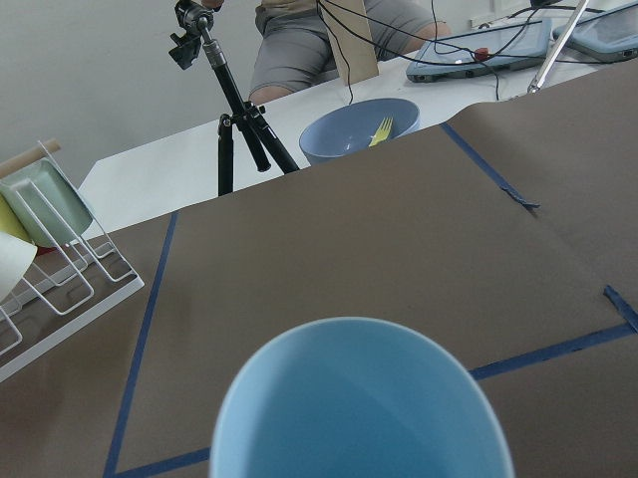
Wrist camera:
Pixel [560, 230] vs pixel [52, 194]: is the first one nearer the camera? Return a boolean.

true

